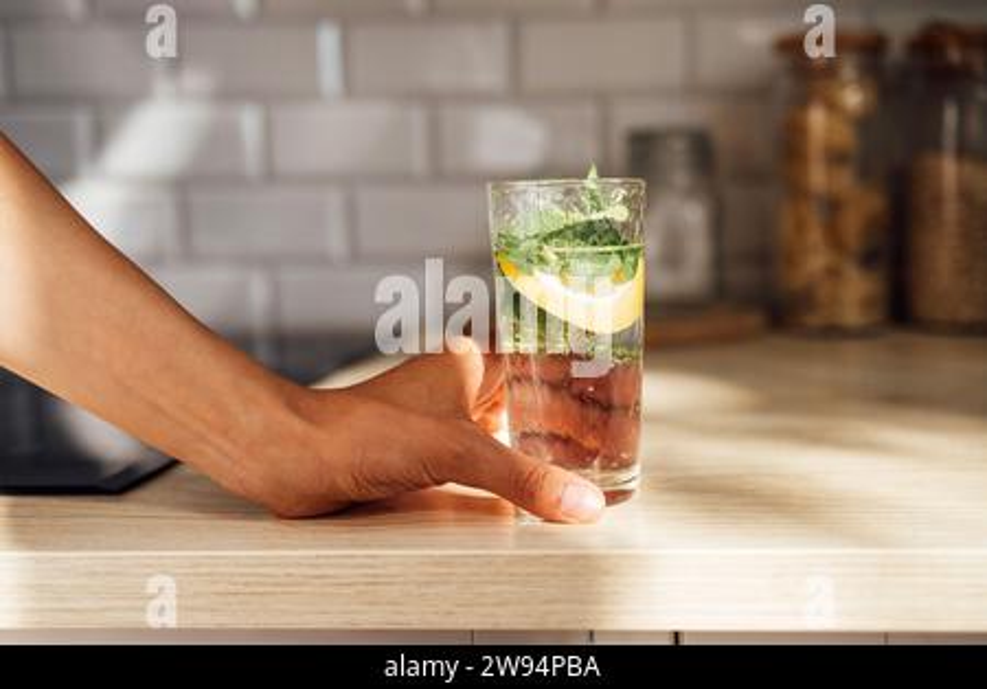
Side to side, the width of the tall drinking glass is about 61 mm.
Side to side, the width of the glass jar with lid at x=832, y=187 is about 78 mm.
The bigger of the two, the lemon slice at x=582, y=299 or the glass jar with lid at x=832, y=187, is the glass jar with lid.
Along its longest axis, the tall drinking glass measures 141 mm.
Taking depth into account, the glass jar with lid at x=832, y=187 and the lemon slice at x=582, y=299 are 613 mm apart.
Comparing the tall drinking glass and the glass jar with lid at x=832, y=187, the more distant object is the glass jar with lid.
